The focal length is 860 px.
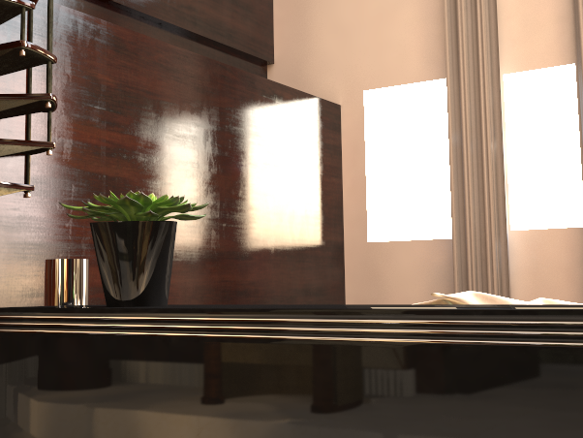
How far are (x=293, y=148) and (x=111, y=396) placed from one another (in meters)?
4.57

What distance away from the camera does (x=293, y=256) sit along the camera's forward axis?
5800 mm

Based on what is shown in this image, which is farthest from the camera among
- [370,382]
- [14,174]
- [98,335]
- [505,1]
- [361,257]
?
[361,257]

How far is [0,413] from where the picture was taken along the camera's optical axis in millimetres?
1516

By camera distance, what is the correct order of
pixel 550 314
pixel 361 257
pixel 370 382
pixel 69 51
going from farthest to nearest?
pixel 361 257, pixel 69 51, pixel 370 382, pixel 550 314

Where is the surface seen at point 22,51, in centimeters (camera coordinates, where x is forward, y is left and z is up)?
(331, 106, 66)

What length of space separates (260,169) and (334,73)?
142cm

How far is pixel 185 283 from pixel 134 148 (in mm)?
825

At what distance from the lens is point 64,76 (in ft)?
13.4

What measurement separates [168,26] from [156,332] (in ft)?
15.6

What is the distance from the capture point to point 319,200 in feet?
20.1

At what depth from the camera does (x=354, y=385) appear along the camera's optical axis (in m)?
1.16

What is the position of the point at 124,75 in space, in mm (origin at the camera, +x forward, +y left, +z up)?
(4439, 874, 752)

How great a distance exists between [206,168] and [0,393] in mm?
3548

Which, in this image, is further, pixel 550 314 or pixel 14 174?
pixel 14 174

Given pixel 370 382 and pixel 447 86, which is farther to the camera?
pixel 447 86

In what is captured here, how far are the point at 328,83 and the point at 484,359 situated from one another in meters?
5.64

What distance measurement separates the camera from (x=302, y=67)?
6.71m

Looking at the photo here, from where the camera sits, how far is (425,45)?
6.18 metres

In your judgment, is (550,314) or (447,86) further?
(447,86)

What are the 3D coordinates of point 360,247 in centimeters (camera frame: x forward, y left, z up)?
(636, -51, -21)

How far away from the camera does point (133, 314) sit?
137 centimetres

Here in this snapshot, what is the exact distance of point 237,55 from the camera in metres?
6.53
